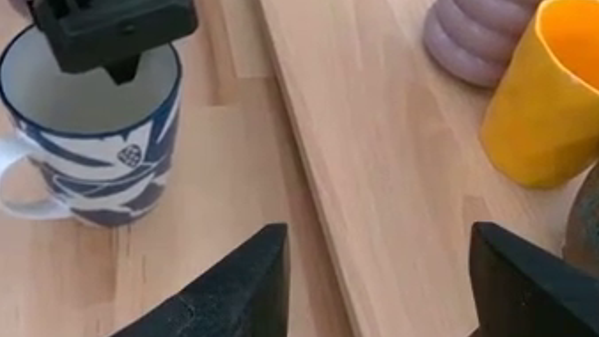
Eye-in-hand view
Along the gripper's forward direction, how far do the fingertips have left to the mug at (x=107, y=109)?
approx. 7.9 inches
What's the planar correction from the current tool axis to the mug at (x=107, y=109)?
left 5.2 inches, down 1.4 inches
